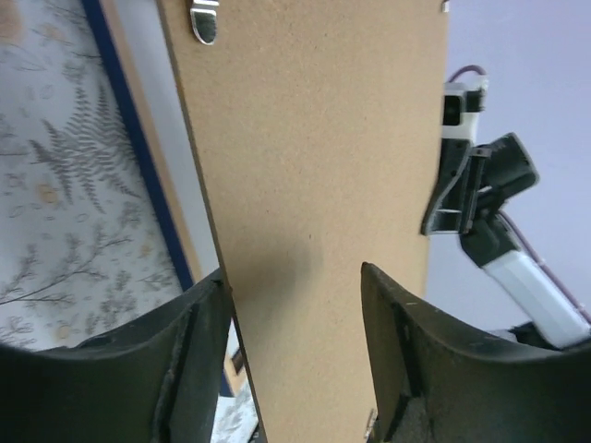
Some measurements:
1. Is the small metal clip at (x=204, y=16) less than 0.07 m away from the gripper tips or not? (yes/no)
No
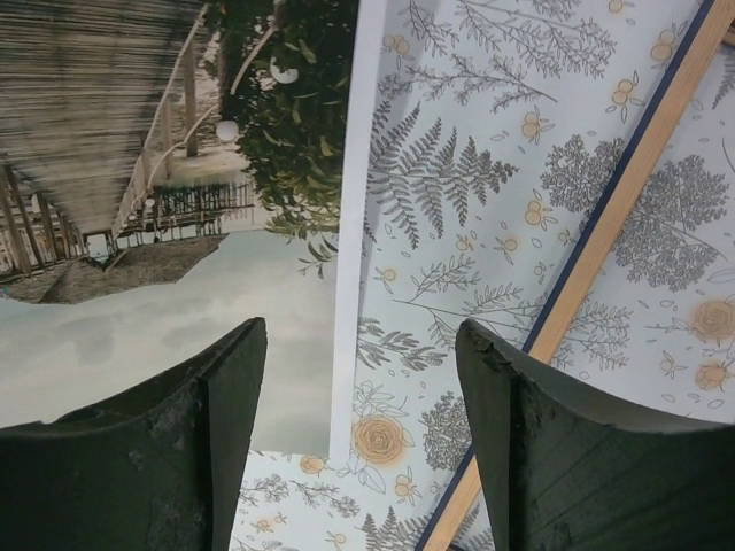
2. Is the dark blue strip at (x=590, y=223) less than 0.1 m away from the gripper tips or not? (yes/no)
No
